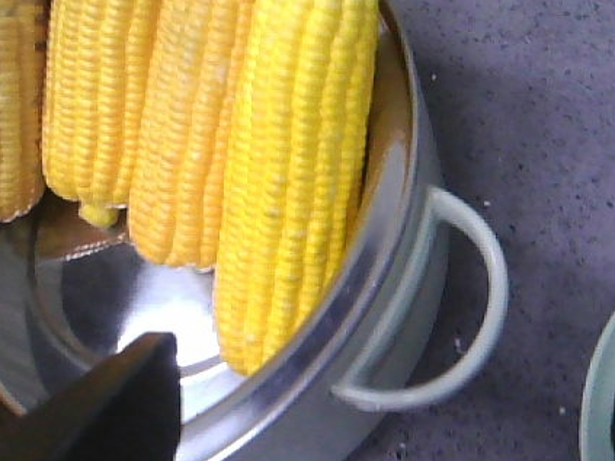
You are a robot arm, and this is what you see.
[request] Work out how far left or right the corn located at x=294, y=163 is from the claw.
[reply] Best guess: 3.6 cm left.
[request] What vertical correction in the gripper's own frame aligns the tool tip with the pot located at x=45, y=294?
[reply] The gripper should go 8.2 cm down.
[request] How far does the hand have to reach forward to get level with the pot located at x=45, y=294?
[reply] That'd be 18.6 cm.
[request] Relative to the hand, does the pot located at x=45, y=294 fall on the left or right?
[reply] Left, I think.
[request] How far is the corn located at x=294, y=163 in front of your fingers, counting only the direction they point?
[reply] Estimated 11.7 cm.
